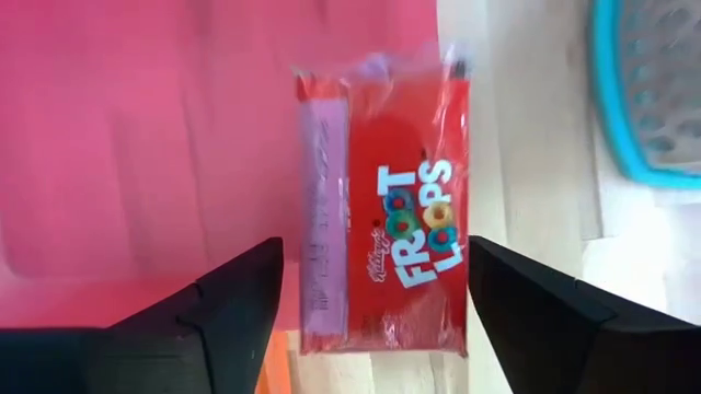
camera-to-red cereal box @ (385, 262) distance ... 8.3 centimeters.
